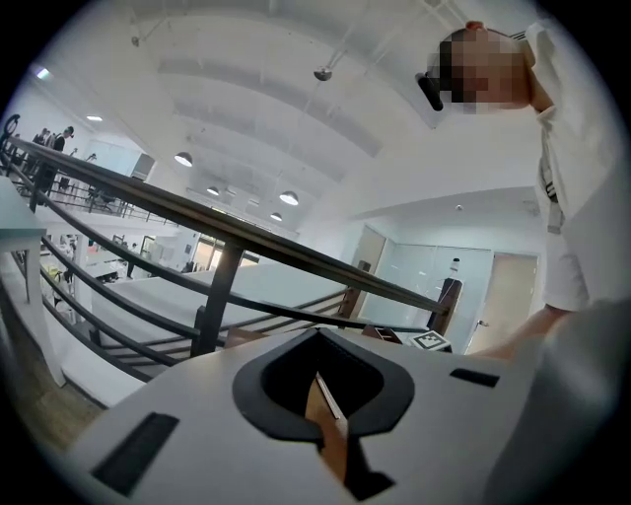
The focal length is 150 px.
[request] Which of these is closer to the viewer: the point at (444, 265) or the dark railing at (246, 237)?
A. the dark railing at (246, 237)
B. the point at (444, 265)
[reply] A
